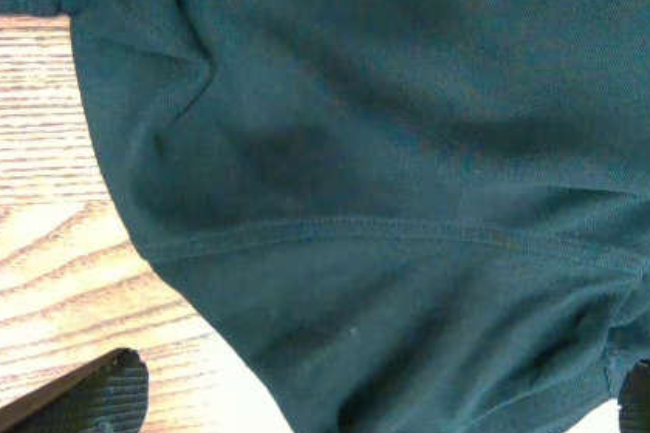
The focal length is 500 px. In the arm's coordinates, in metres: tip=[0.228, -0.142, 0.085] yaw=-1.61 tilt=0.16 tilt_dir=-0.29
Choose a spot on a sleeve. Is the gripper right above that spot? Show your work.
Sleeve: at (401, 231)
Going straight down, the gripper lands at: (375, 218)
Offset right in the image: about 0.010 m
Offset up in the image: about -0.005 m
Image right, in the arm's axes = (cos(yaw), sin(yaw)) = (cos(-1.61), sin(-1.61)) = (-0.039, -0.999)
Image up, in the arm's axes = (-sin(yaw), cos(yaw)) = (0.999, -0.039)
Move = offset right * image right + offset up * image up = 0.010 * (-0.039, -0.999) + (-0.005) * (0.999, -0.039) = (-0.005, -0.010) m
Target = tip + move = (0.228, -0.142) + (-0.005, -0.010) = (0.223, -0.152) m
Length of the move = sqrt((-0.005)^2 + (-0.010)^2) = 0.011 m
Lined up (within 0.02 m)? 0.011 < 0.02, so yes
